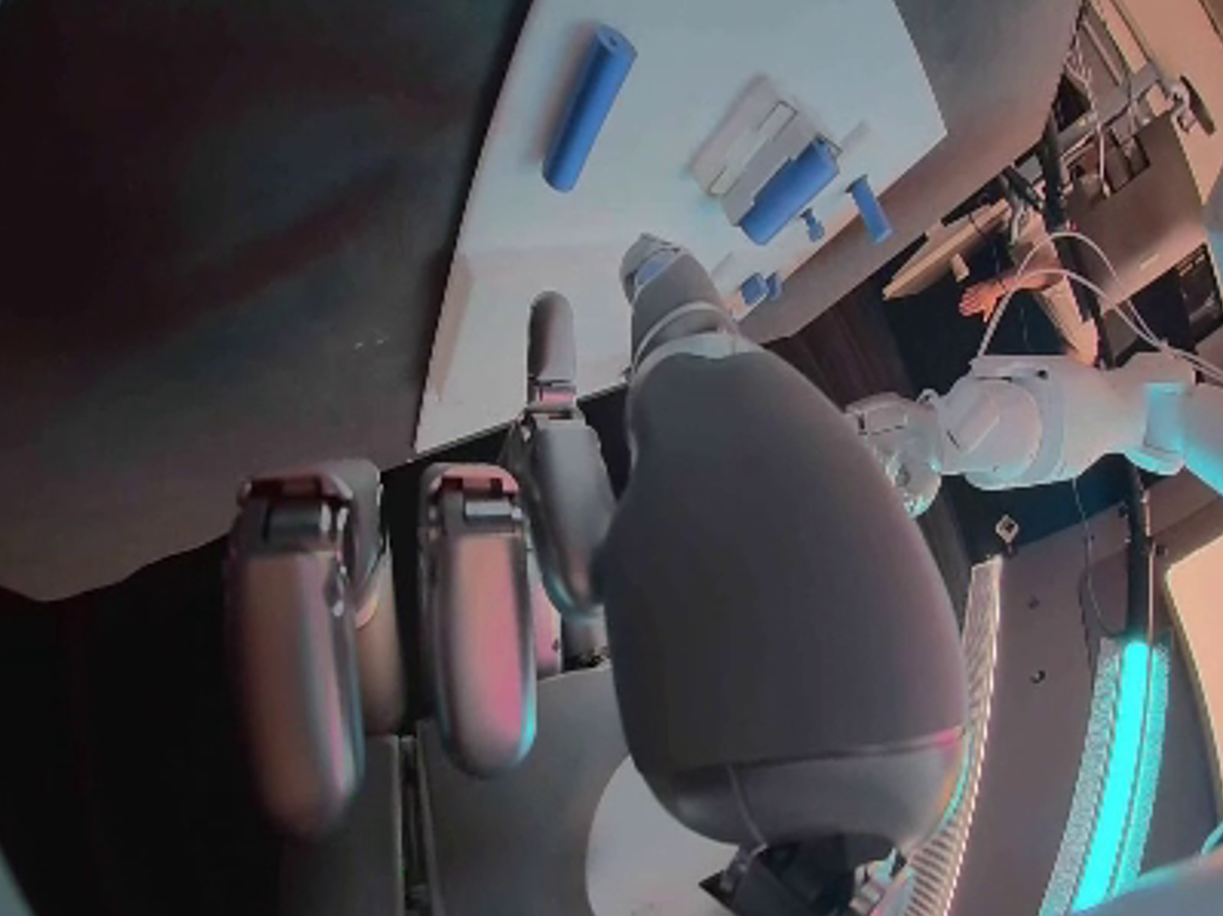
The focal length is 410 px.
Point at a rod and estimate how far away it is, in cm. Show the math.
Position in the image: (590, 108)
Opposite edges: (554, 189), (618, 33)
Size in pixels = √((618 − 554)² + (189 − 33)²) = 169 px
Real size ≈ 4.9 cm
Distance = focal length × real size ÷ size in pixels = 410 × 4.9 ÷ 169 = 11.9 cm
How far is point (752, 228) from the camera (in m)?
0.220
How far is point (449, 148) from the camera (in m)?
0.123
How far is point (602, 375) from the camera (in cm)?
41.5
